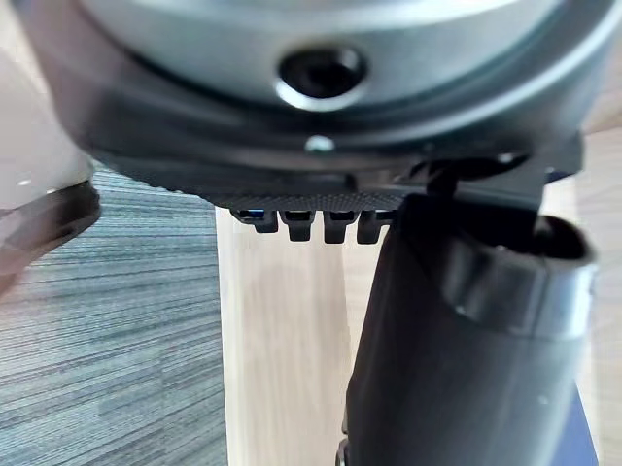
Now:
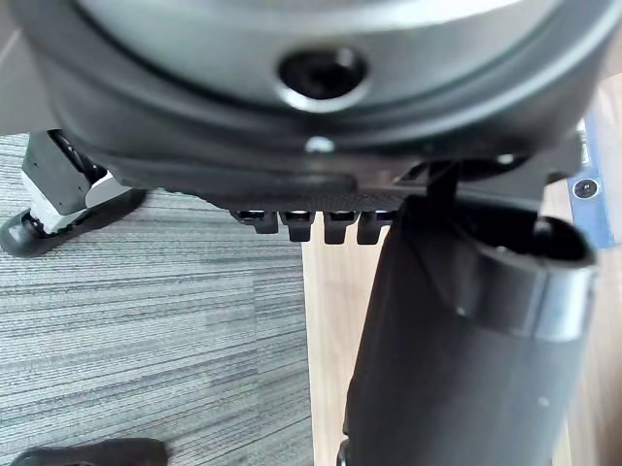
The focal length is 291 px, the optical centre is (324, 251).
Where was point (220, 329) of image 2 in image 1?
[118, 416]
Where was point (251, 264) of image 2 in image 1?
[157, 332]
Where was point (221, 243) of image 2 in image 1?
[116, 315]
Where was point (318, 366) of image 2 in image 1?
[238, 428]
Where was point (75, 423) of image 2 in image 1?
out of view
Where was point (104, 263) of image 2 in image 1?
out of view
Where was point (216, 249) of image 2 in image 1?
[110, 323]
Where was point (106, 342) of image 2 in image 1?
out of view
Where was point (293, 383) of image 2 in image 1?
[211, 451]
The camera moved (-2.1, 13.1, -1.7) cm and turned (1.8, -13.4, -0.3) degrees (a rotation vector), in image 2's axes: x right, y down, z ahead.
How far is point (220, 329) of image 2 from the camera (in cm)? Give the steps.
Match in image 1: (118, 416)
Lens distortion: small
Corrected for the turn = (118, 416) rotated by (-1.8, 13.4, 0.3) degrees = (204, 406)
Disparity in y = 406 - 329 = 77 px
Pixels from centre = 406 - 251 = 155 px
Depth = (focal length * move down - pixels from centre * move ahead) / disparity = (291 * 13.1 - 155 * (-1.7)) / 77 = (3812.1 - (-263.5)) / 77 = 4075.6 / 77 = 52.9 cm
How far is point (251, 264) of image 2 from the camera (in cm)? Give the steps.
Match in image 1: (157, 332)
Lens distortion: small
Corrected for the turn = (157, 332) rotated by (-1.8, 13.4, 0.3) degrees = (237, 333)
Disparity in y = 333 - 264 = 69 px
Pixels from centre = 333 - 251 = 82 px
Depth = (focal length * move down - pixels from centre * move ahead) / disparity = (291 * 13.1 - 82 * (-1.7)) / 69 = (3812.1 - (-139.4)) / 69 = 3951.5 / 69 = 57.3 cm
